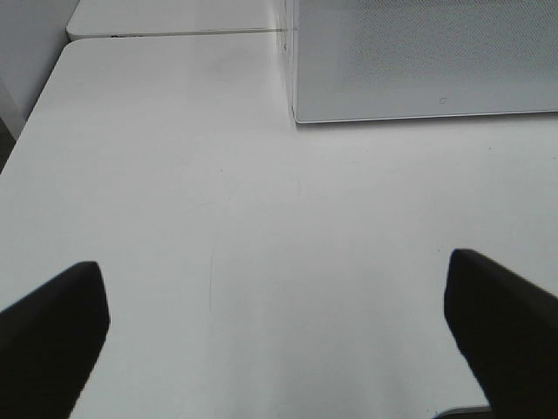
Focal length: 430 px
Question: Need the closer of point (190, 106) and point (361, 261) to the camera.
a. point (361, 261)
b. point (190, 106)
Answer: a. point (361, 261)

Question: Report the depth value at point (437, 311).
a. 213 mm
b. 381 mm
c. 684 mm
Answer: b. 381 mm

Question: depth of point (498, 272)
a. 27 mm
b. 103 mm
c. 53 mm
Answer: b. 103 mm

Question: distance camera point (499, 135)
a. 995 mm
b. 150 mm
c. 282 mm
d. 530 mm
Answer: d. 530 mm

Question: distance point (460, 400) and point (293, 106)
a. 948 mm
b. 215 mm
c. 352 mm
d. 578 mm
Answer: c. 352 mm

